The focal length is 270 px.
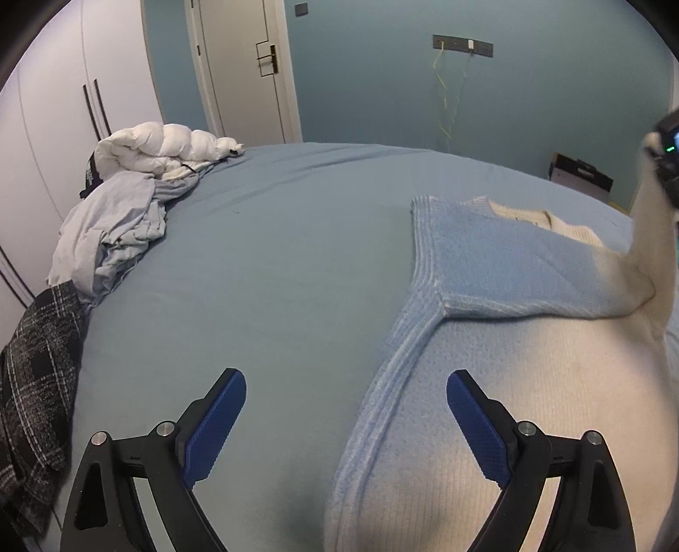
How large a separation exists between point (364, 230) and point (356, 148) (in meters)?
0.437

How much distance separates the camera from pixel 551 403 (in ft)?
0.654

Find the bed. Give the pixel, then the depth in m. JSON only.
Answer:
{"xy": [264, 272], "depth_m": 0.391}

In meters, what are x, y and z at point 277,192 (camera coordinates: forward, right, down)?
(0.573, -0.140, -0.188)

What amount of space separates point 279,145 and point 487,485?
3.288ft

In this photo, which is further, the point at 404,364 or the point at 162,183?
the point at 162,183

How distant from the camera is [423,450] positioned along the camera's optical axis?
19.8 centimetres

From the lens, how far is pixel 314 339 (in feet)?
0.995

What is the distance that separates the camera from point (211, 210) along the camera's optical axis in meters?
0.558

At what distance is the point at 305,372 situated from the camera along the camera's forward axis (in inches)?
10.78

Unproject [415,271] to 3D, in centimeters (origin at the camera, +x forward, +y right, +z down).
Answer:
(35.2, 10.3, -0.7)

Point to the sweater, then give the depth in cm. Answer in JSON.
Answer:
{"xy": [539, 408], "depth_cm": 20.0}

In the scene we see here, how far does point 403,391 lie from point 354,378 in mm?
54

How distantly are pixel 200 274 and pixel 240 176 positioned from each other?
0.389m

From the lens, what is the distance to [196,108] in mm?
1573

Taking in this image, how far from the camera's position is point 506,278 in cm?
32.7

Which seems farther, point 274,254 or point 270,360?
point 274,254

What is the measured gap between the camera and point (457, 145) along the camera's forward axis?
133.0cm

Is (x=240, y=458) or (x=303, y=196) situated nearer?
(x=240, y=458)
